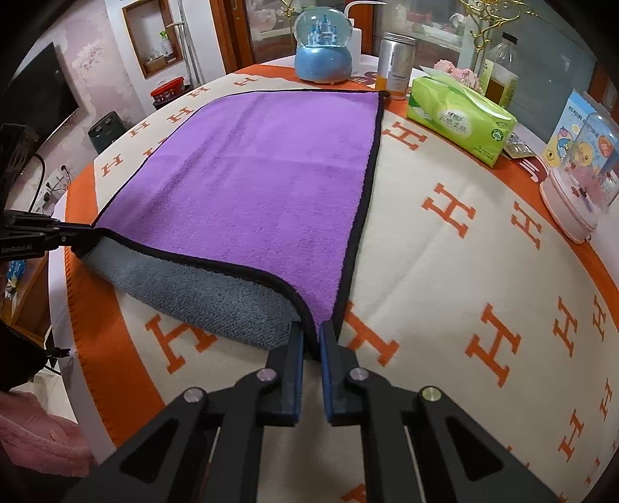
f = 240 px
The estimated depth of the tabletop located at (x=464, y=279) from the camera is 0.149 m.
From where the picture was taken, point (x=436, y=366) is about 0.124 m away.
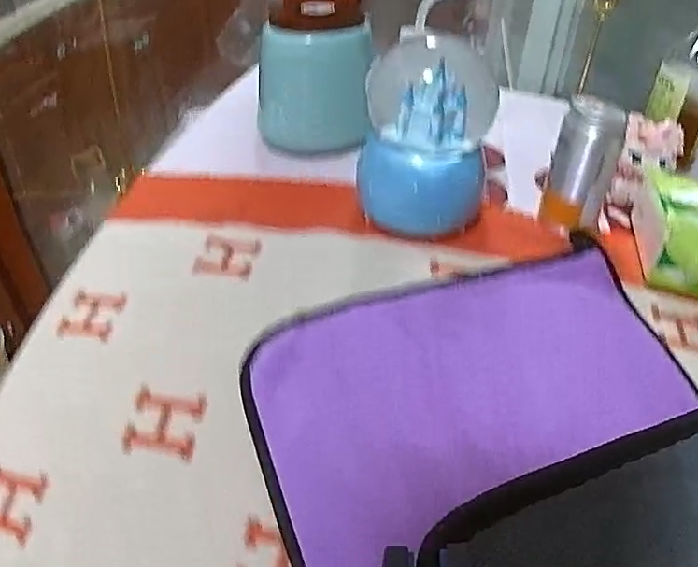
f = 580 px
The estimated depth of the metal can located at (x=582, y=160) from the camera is 0.423 m.
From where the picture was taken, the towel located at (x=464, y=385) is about 0.337 m away.
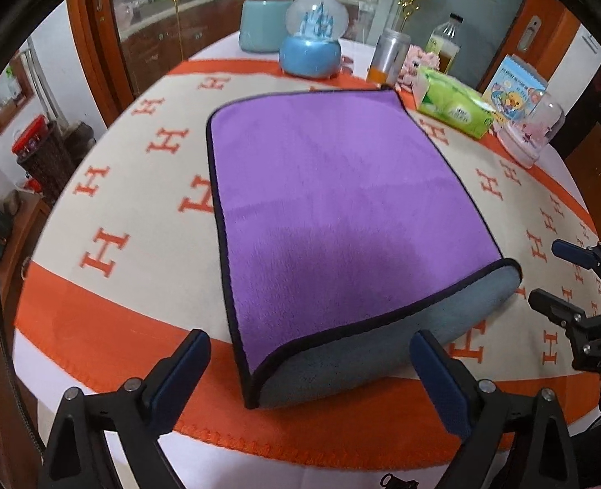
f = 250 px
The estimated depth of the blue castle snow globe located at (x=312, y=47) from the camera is 0.294 m.
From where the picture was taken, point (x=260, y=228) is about 0.204 m away.
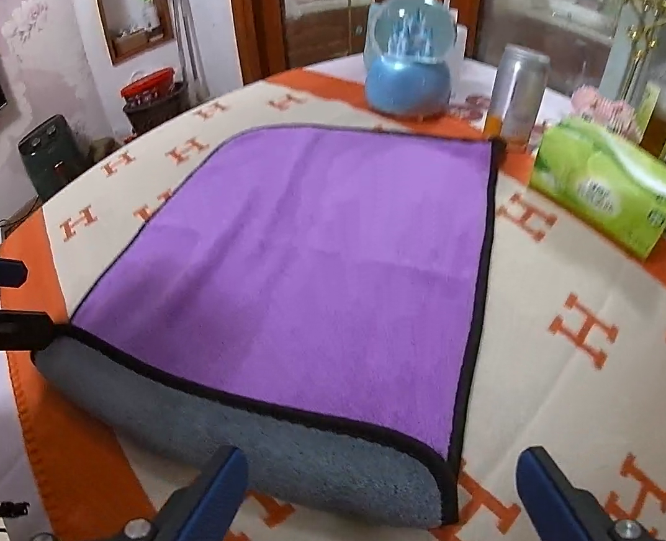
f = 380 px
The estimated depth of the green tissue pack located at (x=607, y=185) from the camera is 0.249 m.
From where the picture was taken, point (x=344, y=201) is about 0.304 m away.
